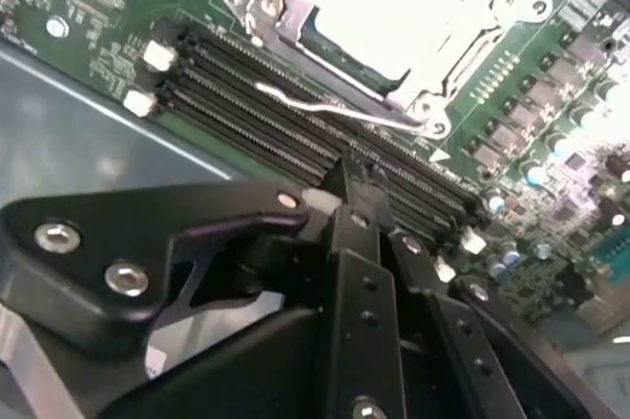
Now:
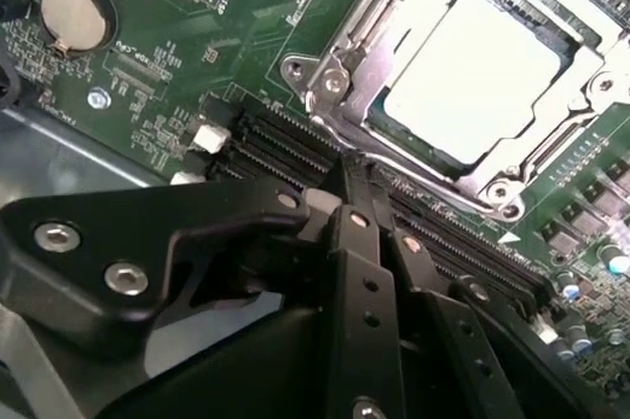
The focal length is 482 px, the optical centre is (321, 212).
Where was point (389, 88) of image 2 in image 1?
[319, 8]
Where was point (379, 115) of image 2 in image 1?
[311, 34]
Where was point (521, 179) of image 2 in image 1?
[444, 95]
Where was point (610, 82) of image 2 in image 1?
[513, 0]
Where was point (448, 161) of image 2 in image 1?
[377, 79]
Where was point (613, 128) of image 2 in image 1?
[522, 45]
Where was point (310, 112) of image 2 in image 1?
[250, 35]
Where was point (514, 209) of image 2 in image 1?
[441, 127]
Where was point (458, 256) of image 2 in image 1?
[395, 174]
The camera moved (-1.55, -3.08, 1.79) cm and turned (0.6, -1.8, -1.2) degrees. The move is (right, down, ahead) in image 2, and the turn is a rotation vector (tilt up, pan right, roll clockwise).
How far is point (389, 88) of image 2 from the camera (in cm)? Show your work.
Match in image 1: (319, 8)
Lens distortion: small
With the camera's turn undone = (319, 8) rotated by (-0.6, 1.8, 1.2) degrees = (338, 14)
Disparity in y = 14 - 88 = -74 px
Pixels from centre = 14 - 212 = -198 px
Depth = (focal length · move down - pixels from centre · move ahead) / disparity = (482 · (-3.08) - (-198) · 1.79) / (-74) = (-1484.56 - (-354.42)) / (-74) = -1130.14 / (-74) = 15.3 cm
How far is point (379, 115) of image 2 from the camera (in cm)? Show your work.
Match in image 1: (311, 34)
Lens distortion: small
With the camera's turn undone = (311, 34) rotated by (-0.6, 1.8, 1.2) degrees = (330, 40)
Disparity in y = 40 - 115 = -75 px
Pixels from centre = 40 - 212 = -172 px
Depth = (focal length · move down - pixels from centre · move ahead) / disparity = (482 · (-3.08) - (-172) · 1.79) / (-75) = (-1484.56 - (-307.88)) / (-75) = -1176.68 / (-75) = 15.7 cm
